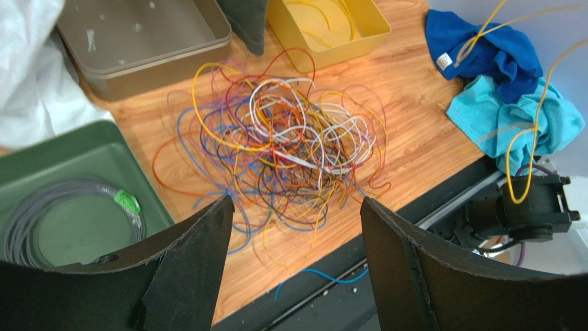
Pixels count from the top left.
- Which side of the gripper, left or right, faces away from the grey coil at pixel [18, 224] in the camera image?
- right
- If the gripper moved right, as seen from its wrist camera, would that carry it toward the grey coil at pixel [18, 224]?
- no
